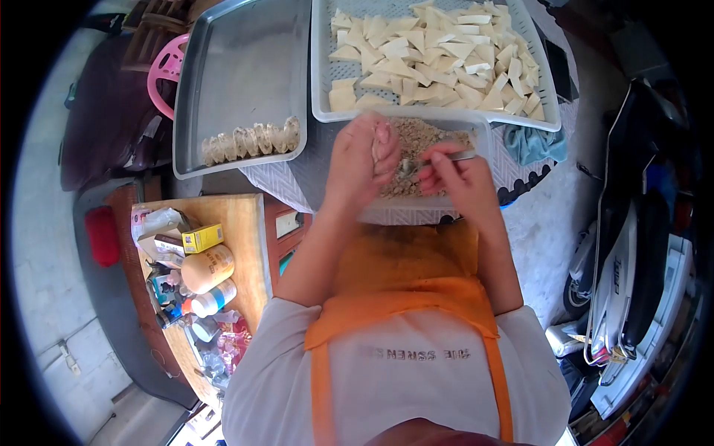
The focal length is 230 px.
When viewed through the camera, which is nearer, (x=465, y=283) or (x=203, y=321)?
(x=465, y=283)

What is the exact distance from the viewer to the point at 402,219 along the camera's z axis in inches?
15.63

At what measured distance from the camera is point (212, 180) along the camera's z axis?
3.845ft

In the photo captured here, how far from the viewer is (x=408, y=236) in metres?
0.427

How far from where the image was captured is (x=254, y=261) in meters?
0.603

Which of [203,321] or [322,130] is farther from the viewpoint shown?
[203,321]

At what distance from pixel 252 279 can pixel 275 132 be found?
0.447 m

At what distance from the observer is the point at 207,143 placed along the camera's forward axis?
0.356 m

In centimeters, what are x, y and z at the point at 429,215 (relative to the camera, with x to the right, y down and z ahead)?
(12.2, -3.4, 39.5)

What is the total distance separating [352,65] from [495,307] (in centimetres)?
47.5

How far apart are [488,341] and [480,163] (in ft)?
0.656

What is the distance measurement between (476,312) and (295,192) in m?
0.353

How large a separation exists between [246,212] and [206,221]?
18.2cm

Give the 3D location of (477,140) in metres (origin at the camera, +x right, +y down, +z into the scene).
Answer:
(0.181, -0.147, 0.301)

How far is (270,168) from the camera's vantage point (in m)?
0.396

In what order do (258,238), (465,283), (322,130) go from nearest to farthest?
(465,283), (322,130), (258,238)

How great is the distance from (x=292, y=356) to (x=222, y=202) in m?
0.540

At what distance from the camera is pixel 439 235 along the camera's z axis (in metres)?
0.423

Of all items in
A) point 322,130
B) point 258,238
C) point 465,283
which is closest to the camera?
point 465,283

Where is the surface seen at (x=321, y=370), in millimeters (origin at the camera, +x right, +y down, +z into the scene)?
(-37, 126, 183)

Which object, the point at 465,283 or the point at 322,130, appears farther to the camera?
the point at 322,130

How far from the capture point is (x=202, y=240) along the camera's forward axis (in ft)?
1.616

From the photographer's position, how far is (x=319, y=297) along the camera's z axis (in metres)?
0.313
